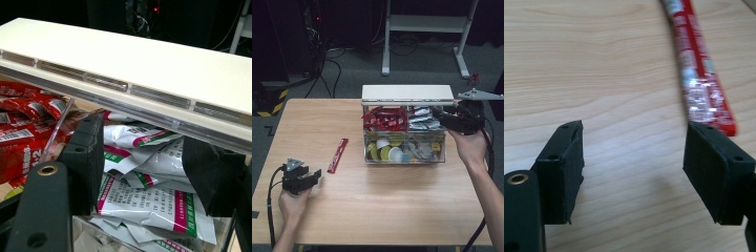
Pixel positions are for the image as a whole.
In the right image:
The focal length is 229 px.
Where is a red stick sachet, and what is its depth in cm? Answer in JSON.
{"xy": [699, 79], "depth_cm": 14.6}
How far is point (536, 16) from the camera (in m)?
0.172
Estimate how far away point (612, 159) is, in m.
0.121
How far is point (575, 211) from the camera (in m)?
0.105
